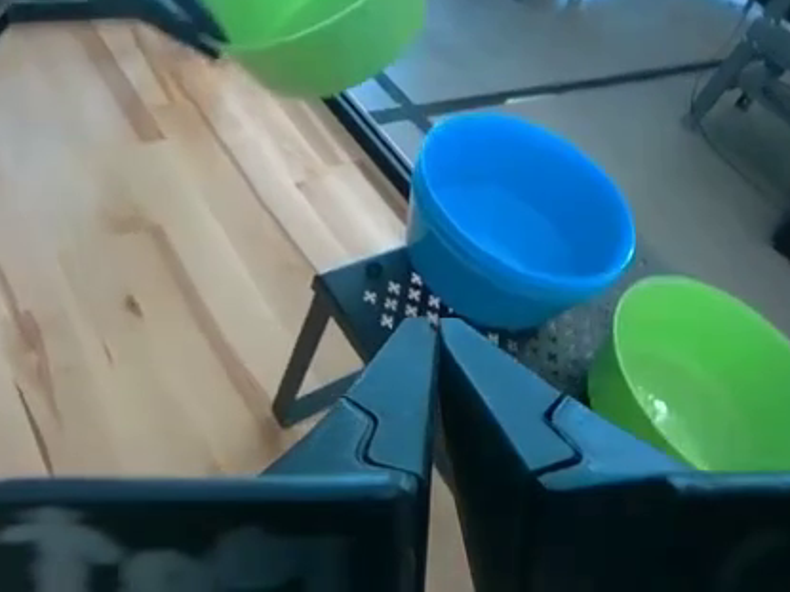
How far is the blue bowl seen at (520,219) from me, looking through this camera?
14.6 in.
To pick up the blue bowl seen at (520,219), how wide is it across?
4.5 in.
